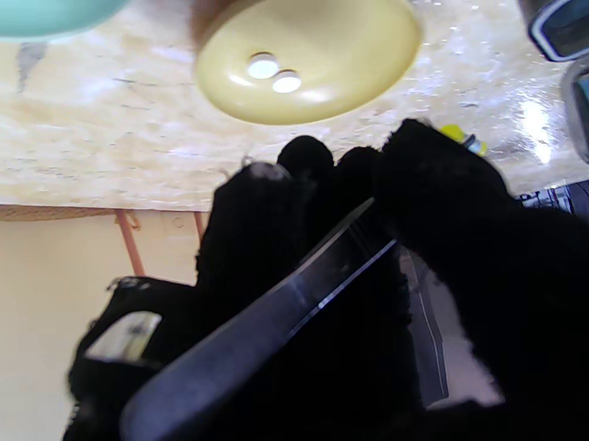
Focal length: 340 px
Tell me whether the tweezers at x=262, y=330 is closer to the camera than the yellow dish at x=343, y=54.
Yes.

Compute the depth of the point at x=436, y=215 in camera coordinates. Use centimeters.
7.0 cm.

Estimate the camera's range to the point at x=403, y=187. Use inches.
3.0 in.

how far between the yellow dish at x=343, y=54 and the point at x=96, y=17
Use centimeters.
10.2 cm.

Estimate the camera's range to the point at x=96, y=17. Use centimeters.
10.5 cm.

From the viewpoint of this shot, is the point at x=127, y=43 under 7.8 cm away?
No.

